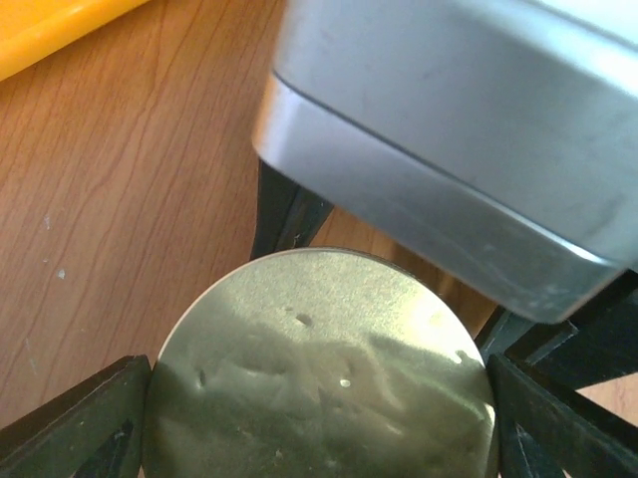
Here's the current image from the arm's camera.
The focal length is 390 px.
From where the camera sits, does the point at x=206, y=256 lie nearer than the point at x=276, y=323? No.
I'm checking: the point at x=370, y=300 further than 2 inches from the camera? Yes.
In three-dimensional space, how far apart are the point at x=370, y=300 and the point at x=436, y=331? Best guess: 0.7 inches.
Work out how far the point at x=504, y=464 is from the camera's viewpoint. Depth: 3.4 inches.
